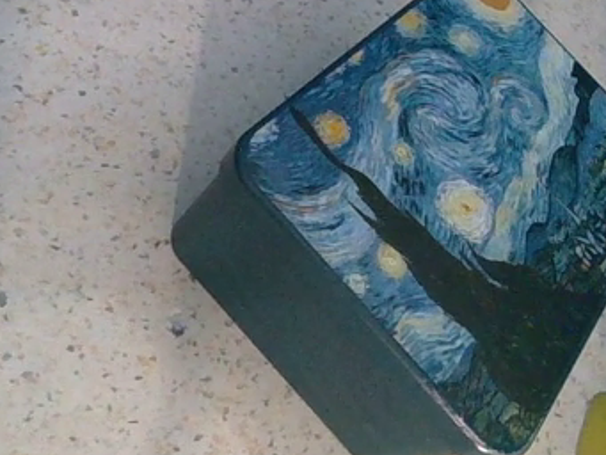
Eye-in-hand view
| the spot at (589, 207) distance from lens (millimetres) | 276 |
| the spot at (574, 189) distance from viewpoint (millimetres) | 276 |
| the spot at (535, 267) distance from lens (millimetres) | 251 |
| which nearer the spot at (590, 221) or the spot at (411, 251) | spot at (411, 251) |
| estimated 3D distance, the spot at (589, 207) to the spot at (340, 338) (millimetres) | 117 |
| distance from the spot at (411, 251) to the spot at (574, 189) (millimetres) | 87 |
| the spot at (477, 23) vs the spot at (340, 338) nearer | spot at (340, 338) |
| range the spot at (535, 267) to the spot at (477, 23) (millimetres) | 104 |
